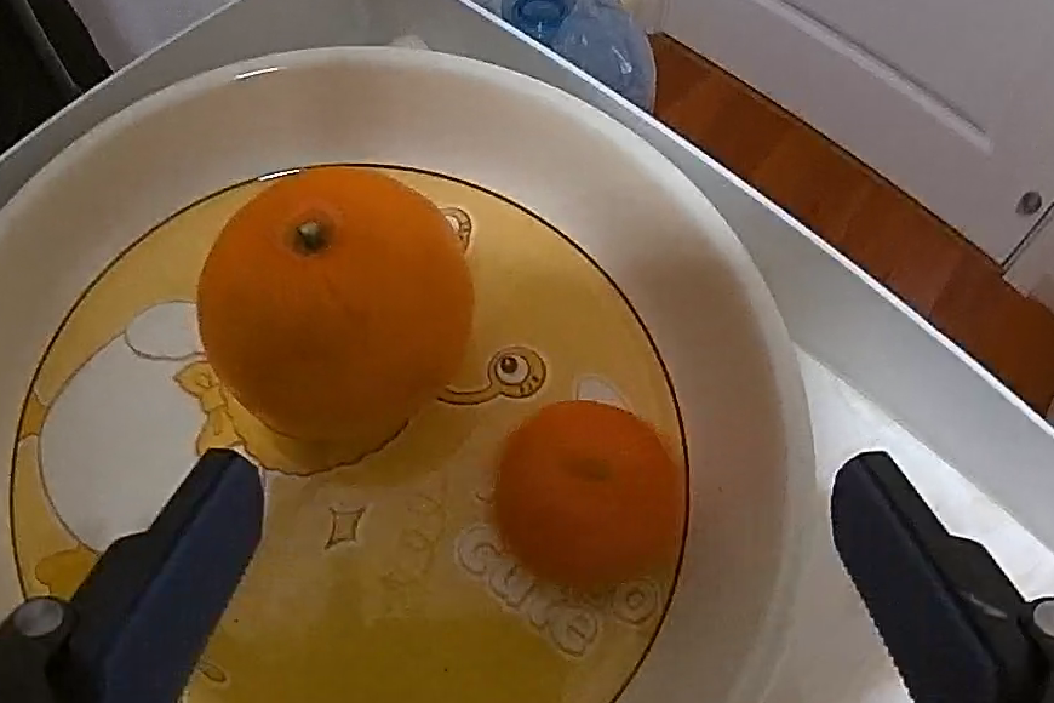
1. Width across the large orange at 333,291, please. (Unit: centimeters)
5.3 centimeters.
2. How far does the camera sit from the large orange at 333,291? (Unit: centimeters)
12.8 centimeters.
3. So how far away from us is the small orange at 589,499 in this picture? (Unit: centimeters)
12.3 centimeters.
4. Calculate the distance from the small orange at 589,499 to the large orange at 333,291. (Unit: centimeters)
5.8 centimeters.
